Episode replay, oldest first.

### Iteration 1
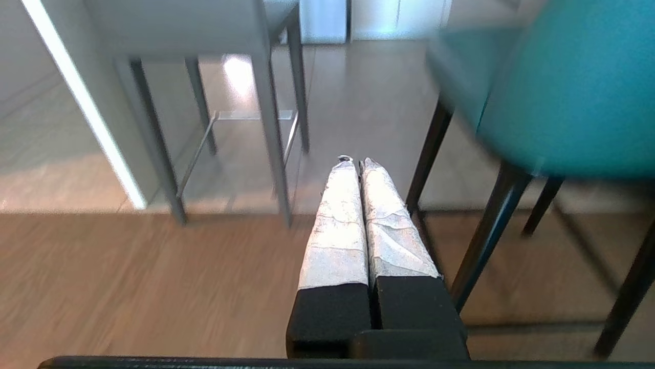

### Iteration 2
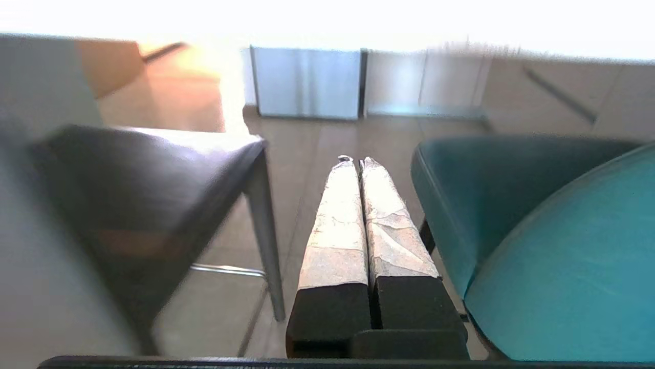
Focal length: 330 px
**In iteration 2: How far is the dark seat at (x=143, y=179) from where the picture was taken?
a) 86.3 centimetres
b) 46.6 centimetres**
b) 46.6 centimetres

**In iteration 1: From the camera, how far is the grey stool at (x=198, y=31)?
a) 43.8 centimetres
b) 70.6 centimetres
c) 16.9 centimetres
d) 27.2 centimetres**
b) 70.6 centimetres

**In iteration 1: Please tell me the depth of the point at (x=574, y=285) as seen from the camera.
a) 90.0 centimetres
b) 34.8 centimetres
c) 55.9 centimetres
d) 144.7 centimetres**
a) 90.0 centimetres

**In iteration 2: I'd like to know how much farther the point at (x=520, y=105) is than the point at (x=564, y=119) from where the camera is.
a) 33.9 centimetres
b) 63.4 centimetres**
a) 33.9 centimetres

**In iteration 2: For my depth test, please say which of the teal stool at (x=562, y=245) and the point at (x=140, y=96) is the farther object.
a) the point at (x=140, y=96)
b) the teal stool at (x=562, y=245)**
a) the point at (x=140, y=96)

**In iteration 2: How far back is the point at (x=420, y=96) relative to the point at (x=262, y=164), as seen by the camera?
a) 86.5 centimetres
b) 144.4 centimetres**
b) 144.4 centimetres

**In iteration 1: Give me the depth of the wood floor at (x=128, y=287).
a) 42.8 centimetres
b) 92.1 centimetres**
b) 92.1 centimetres

